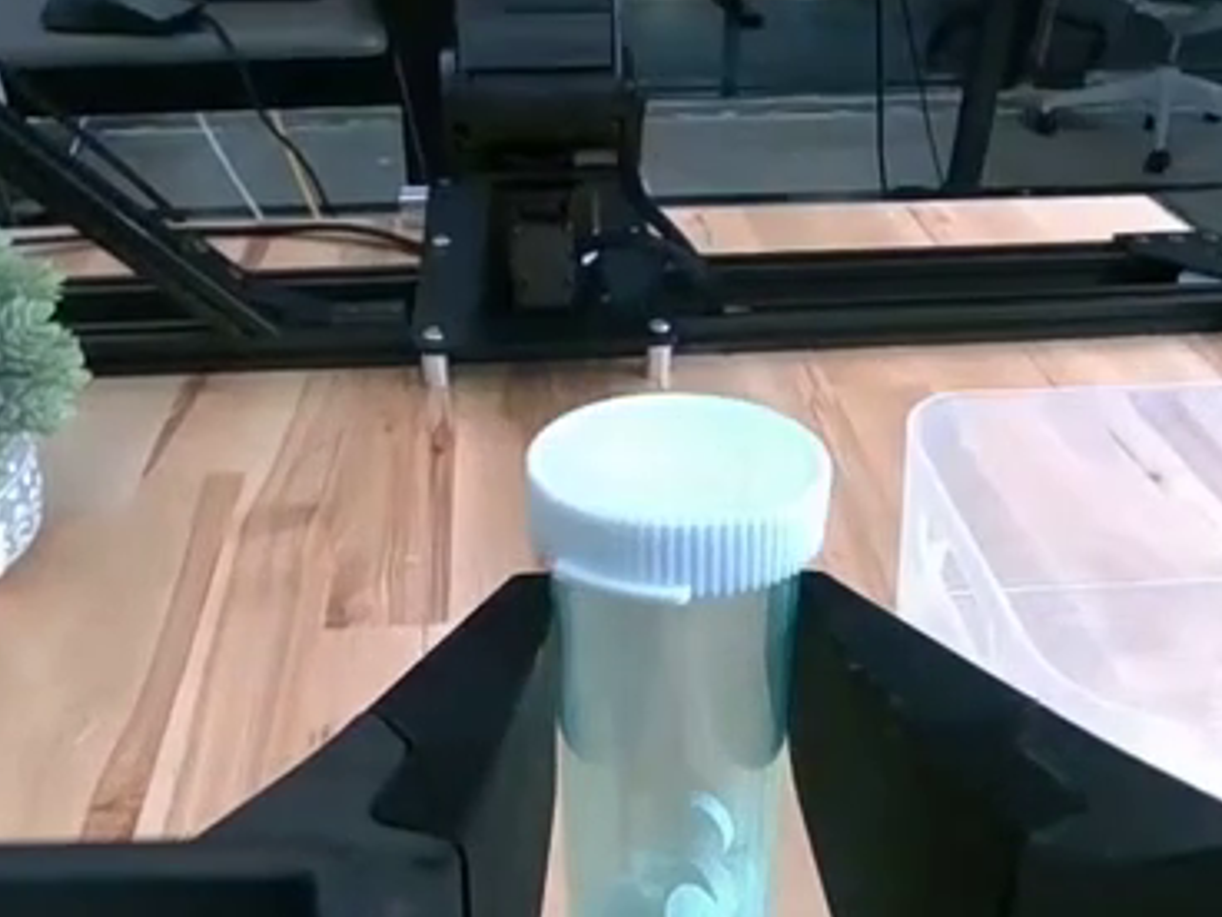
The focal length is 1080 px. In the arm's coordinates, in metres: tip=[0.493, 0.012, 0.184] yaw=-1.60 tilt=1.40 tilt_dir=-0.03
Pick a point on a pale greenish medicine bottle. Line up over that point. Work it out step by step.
Pale greenish medicine bottle: at (679, 480)
Spot straight below the gripper: (690, 613)
Offset right in the image ~ -0.003 m
Offset up in the image ~ -0.004 m
Image right, in the arm's axes = (cos(yaw), sin(yaw)) = (cos(-1.60), sin(-1.60)) = (-0.029, -1.000)
Image up, in the arm's axes = (-sin(yaw), cos(yaw)) = (1.000, -0.029)
Move = offset right * image right + offset up * image up = -0.003 * (-0.029, -1.000) + (-0.004) * (1.000, -0.029) = (-0.004, 0.003) m
Target = tip + move = (0.493, 0.012) + (-0.004, 0.003) = (0.489, 0.015) m
Length of the move = sqrt((-0.004)**2 + 0.003**2) = 0.005 m
Lined up before moving (within 0.02 m)? 0.005 < 0.02, so yes
